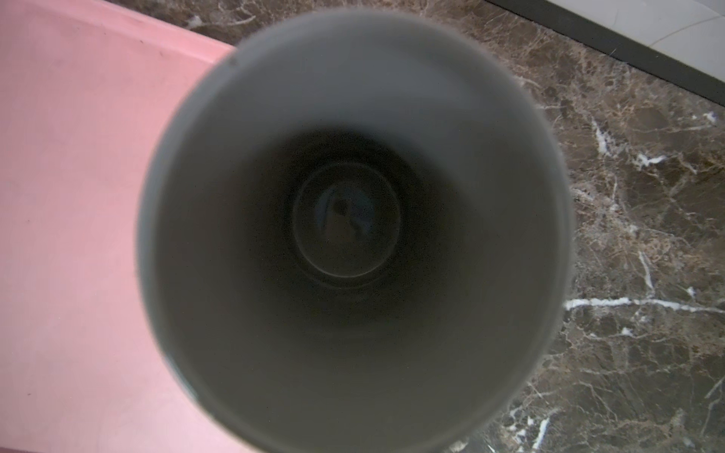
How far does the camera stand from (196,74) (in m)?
0.160

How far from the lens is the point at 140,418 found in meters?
0.166

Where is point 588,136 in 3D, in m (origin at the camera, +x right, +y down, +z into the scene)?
(0.183, -0.066, 0.204)

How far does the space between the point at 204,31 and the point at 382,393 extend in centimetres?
21.3

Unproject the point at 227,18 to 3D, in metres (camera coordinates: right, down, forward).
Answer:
(-0.088, -0.125, 0.165)

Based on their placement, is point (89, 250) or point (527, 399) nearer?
point (89, 250)

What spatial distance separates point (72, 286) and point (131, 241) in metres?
0.042

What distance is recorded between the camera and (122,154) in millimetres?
157

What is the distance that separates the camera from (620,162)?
0.685 ft

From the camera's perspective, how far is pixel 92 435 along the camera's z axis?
162 mm

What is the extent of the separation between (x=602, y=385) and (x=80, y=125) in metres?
0.422

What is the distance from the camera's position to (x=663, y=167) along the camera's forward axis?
0.214 metres

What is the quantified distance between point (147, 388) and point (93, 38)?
0.677ft

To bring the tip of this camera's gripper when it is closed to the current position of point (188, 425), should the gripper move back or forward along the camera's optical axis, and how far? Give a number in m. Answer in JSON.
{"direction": "forward", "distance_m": 0.075}

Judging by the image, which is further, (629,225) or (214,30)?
(629,225)

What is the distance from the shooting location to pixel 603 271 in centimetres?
21.0

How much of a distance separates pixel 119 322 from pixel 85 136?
4.32 inches

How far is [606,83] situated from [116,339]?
15.65 inches

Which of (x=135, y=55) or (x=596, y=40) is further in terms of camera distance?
(x=596, y=40)

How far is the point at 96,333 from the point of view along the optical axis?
160 millimetres

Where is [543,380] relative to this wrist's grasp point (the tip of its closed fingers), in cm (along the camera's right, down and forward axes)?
(14.9, 7.0, 11.3)

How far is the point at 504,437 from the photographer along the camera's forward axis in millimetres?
204

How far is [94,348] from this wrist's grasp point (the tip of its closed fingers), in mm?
182

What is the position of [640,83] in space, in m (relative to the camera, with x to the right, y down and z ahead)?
(0.229, -0.108, 0.209)

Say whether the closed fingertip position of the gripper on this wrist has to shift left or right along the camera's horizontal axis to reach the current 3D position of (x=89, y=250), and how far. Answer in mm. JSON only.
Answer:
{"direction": "left", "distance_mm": 168}
